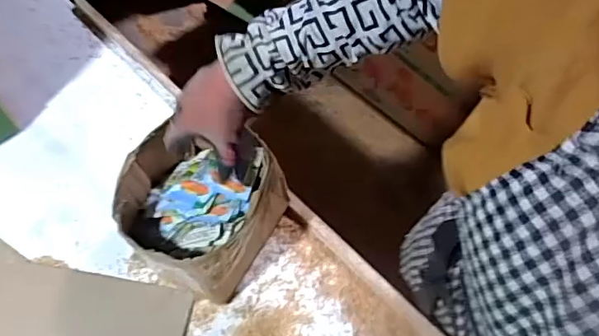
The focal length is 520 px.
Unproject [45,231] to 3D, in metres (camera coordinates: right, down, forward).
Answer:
(-0.336, 0.085, 0.690)

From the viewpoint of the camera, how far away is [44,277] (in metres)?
0.66

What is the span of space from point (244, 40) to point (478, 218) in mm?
268

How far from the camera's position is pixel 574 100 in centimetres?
24.8

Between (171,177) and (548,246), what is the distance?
0.49 m

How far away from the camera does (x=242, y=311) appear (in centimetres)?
63.4

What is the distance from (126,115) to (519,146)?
2.108 feet

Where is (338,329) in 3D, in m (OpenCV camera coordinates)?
(0.047, 0.195, 0.626)

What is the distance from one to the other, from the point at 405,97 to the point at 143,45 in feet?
3.15

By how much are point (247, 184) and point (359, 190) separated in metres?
0.79

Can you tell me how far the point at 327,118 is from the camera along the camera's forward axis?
1.42 meters

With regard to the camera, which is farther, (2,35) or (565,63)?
(2,35)

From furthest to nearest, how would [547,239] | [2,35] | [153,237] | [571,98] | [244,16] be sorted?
[244,16] > [2,35] > [153,237] > [547,239] > [571,98]

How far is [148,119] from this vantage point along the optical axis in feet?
2.58

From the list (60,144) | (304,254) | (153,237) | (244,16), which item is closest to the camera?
(153,237)

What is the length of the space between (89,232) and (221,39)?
13.87 inches

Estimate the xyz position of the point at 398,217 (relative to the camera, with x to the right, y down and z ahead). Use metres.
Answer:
(0.254, 0.127, 1.342)

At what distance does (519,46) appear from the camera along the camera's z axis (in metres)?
0.28

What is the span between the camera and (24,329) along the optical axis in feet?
2.04

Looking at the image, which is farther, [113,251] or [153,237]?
[113,251]

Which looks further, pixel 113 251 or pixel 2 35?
pixel 2 35

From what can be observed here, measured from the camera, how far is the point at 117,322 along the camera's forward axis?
0.63 meters

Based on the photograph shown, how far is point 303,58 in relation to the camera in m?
0.48
